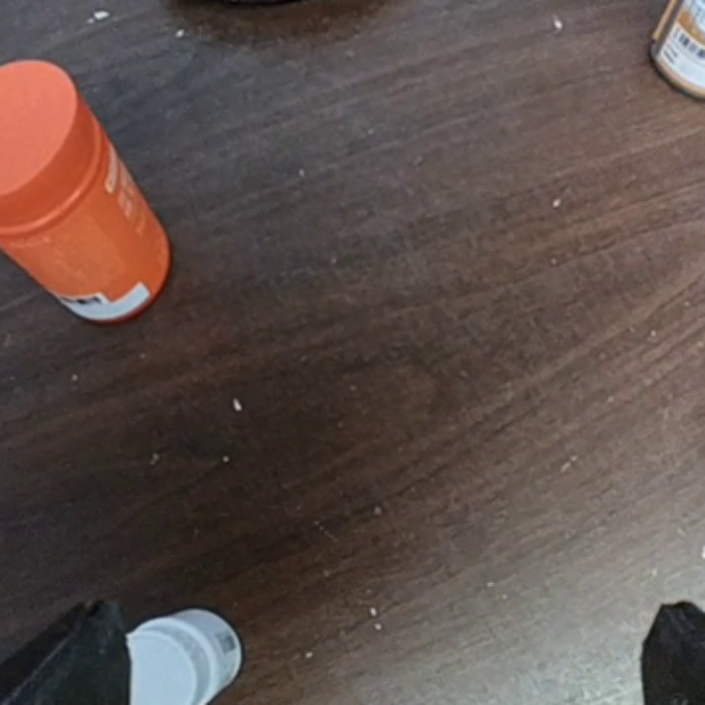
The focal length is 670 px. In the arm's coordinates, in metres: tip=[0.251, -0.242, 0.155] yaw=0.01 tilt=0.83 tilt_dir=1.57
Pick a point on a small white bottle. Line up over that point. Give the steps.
Small white bottle: at (182, 666)
Spot straight below the gripper: (380, 606)
Offset right in the picture ≈ -0.057 m
Offset up in the picture ≈ -0.018 m
Picture right, in the arm's axes = (cos(yaw), sin(yaw)) = (cos(0.01), sin(0.01)) = (1.000, 0.010)
Picture up, in the arm's axes = (-sin(yaw), cos(yaw)) = (-0.010, 1.000)
Move = offset right × picture right + offset up × picture up = -0.057 × (1.000, 0.010) + (-0.018) × (-0.010, 1.000) = (-0.057, -0.019) m
Target = tip + move = (0.251, -0.242) + (-0.057, -0.019) = (0.194, -0.261) m
Length of the move = √((-0.057)² + (-0.019)²) = 0.060 m
Lined up already (within 0.02 m)? 0.060 ≥ 0.02, so no
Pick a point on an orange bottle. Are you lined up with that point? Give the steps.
Orange bottle: at (50, 188)
Spot straight below the gripper: (380, 606)
Offset right in the picture ≈ -0.098 m
Offset up in the picture ≈ 0.111 m
Picture right, in the arm's axes = (cos(yaw), sin(yaw)) = (cos(0.01), sin(0.01)) = (1.000, 0.010)
Picture up, in the arm's axes = (-sin(yaw), cos(yaw)) = (-0.010, 1.000)
Move = offset right × picture right + offset up × picture up = -0.098 × (1.000, 0.010) + 0.111 × (-0.010, 1.000) = (-0.099, 0.110) m
Target = tip + move = (0.251, -0.242) + (-0.099, 0.110) = (0.152, -0.132) m
Length of the move = √((-0.099)² + 0.110²) = 0.148 m
Lined up (within 0.02 m)? 0.148 ≥ 0.02, so no
